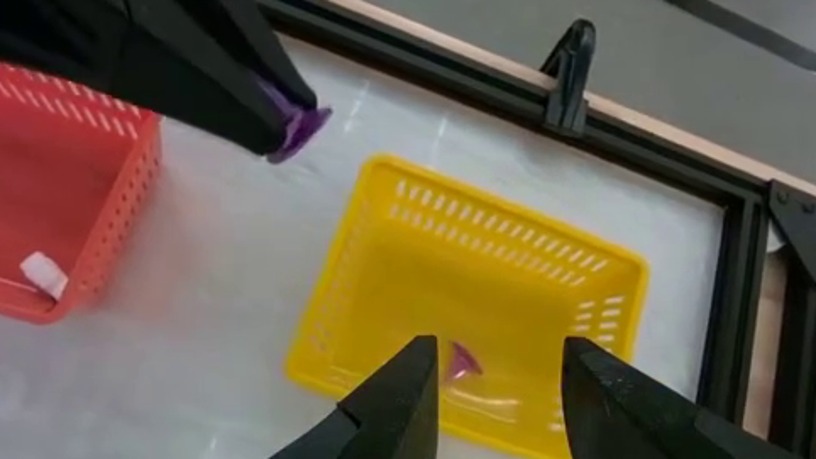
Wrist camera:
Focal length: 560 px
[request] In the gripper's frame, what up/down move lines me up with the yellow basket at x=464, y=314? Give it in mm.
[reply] 75mm down
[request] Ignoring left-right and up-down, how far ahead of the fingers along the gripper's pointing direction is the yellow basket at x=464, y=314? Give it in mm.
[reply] ~190mm
